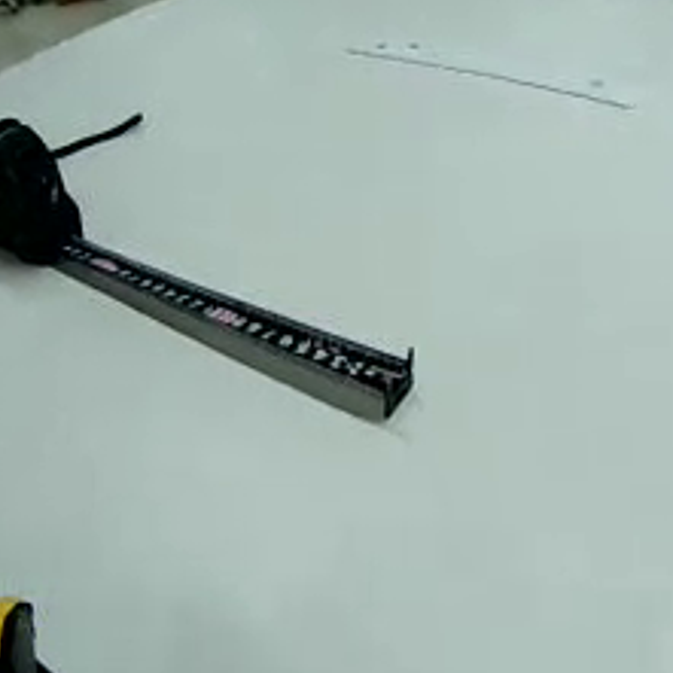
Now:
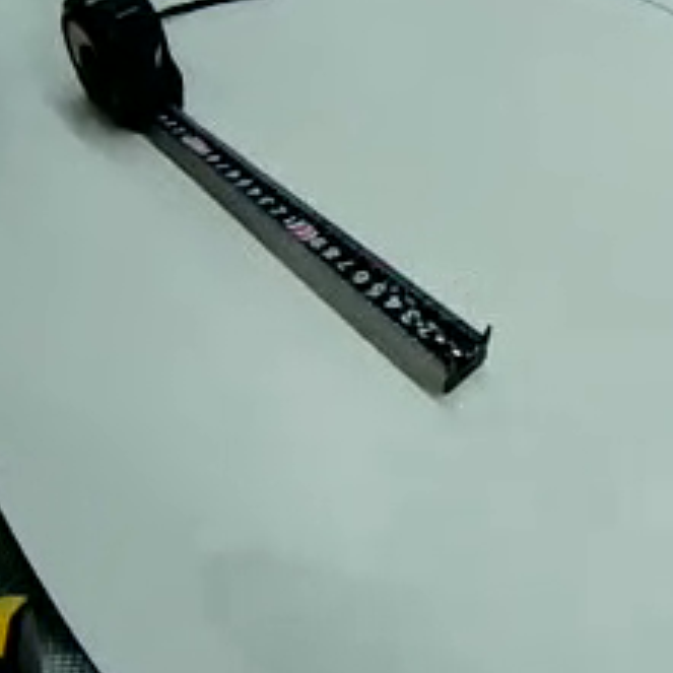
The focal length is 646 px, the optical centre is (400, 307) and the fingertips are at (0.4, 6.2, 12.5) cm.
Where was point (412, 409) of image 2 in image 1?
[353, 440]
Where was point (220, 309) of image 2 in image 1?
[161, 395]
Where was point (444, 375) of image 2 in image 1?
[380, 404]
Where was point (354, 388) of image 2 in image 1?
[293, 433]
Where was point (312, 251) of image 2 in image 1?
[236, 330]
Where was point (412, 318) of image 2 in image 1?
[341, 362]
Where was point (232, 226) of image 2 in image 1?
[154, 327]
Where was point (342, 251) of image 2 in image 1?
[263, 324]
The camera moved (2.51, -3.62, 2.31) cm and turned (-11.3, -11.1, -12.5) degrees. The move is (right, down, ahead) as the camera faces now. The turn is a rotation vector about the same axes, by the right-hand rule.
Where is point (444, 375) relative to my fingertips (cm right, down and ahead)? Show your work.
Same point in image 1: (380, 404)
Lens distortion: small
With the camera's turn undone = (380, 404) rotated by (11.3, 11.1, 12.5) degrees = (498, 284)
Parallax in y = 284 - 375 = -91 px
Pixels from centre = 284 - 307 = -23 px
Depth = (focal length * move down - pixels from centre * move ahead) / parallax = (646 * (-3.62) - (-23) * 2.31) / (-91) = (-2338.52 - (-53.13)) / (-91) = -2285.39 / (-91) = 25.1 cm
Right of the camera = (x - centre x) * depth / focal length = (444 - 400) * 25.1 / 646 = 1.7 cm
Down from the camera = (y - centre y) * depth / focal length = (375 - 307) * 25.1 / 646 = 2.6 cm
Offset = (right, down, depth) - fingertips = (1.7, 2.6, 25.1) - (0.4, 6.2, 12.5) = (1.3, -3.6, 12.6) cm
Between the fingers? no
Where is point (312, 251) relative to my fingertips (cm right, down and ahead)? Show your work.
Same point in image 1: (236, 330)
Lens distortion: small
With the camera's turn undone = (236, 330) rotated by (11.3, 11.1, 12.5) degrees = (375, 181)
Parallax in y = 181 - 251 = -70 px
Pixels from centre = 181 - 307 = -126 px
Depth = (focal length * move down - pixels from centre * move ahead) / parallax = (646 * (-3.62) - (-126) * 2.31) / (-70) = (-2338.52 - (-291.06)) / (-70) = -2047.46 / (-70) = 29.2 cm
Right of the camera = (x - centre x) * depth / focal length = (312 - 400) * 29.2 / 646 = -4.0 cm
Down from the camera = (y - centre y) * depth / focal length = (251 - 307) * 29.2 / 646 = -2.5 cm
Offset = (right, down, depth) - fingertips = (-4.0, -2.5, 29.2) - (0.4, 6.2, 12.5) = (-4.4, -8.7, 16.7) cm
Between the fingers? no
